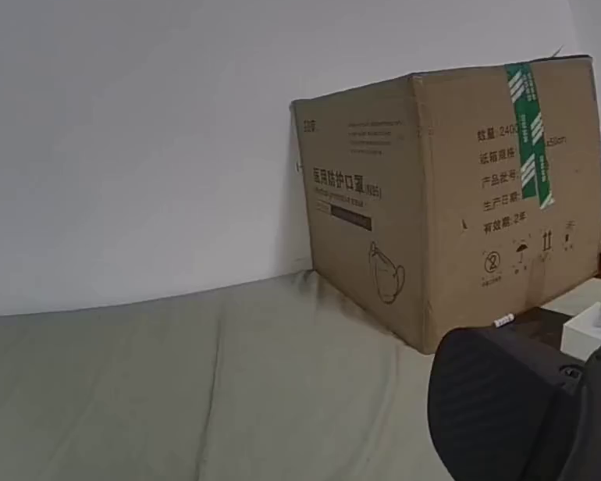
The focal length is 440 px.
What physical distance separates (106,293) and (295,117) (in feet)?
2.423

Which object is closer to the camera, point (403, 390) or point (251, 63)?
point (403, 390)

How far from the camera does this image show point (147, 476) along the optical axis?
1.755 feet

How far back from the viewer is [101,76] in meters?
1.034

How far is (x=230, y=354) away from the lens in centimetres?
87.8

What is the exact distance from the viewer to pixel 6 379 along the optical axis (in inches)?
29.06

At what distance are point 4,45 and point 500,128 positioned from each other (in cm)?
121.8

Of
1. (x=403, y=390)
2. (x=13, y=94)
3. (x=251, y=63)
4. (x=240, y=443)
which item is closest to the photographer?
(x=240, y=443)

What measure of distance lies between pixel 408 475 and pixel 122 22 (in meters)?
1.190

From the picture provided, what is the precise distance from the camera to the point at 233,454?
59.2cm

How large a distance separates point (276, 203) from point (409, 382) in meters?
0.706

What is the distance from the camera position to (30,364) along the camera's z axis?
810 mm

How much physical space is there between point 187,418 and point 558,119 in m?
0.880

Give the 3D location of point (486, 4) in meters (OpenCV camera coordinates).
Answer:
(0.752, -0.811, 1.439)

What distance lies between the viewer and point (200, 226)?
1.222 m

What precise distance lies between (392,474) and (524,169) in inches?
22.86

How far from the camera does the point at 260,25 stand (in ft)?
3.808

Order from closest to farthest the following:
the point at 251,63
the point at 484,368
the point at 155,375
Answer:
1. the point at 484,368
2. the point at 155,375
3. the point at 251,63

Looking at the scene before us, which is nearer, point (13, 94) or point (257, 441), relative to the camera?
point (257, 441)

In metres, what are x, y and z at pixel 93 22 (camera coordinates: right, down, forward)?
(-0.547, -0.580, 0.991)

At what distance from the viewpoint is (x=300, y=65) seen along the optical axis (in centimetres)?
123.0

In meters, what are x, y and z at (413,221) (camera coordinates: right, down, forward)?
(0.202, -0.027, 0.790)

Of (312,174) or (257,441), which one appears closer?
(257,441)
